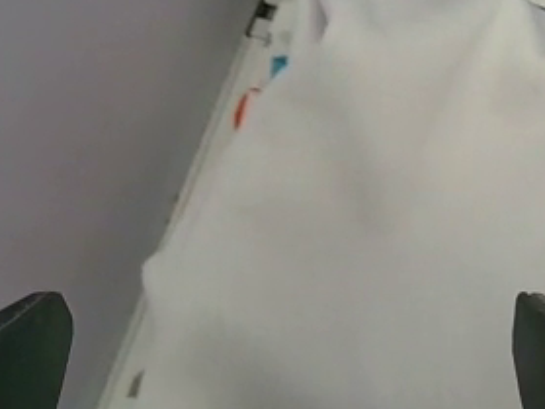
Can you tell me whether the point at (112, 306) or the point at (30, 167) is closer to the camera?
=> the point at (30, 167)
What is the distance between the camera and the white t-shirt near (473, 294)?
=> 29.3cm
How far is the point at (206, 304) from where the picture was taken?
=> 33.4cm
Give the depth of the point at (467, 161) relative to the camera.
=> 30.0cm
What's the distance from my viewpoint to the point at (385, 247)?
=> 30.7cm
